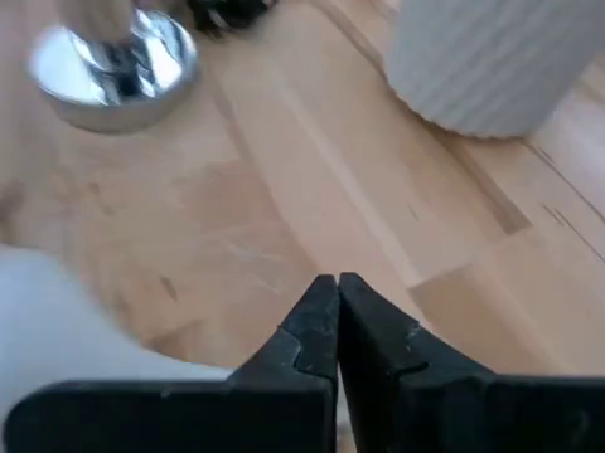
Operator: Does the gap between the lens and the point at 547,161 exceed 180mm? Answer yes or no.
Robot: yes
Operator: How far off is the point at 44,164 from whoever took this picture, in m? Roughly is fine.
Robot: approx. 0.23m
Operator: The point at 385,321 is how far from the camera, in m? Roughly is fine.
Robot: approx. 0.07m
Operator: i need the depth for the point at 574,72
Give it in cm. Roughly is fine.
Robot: approx. 21cm
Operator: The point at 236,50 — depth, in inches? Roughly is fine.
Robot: approx. 11in
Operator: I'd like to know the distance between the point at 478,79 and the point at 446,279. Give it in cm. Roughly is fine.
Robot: approx. 11cm
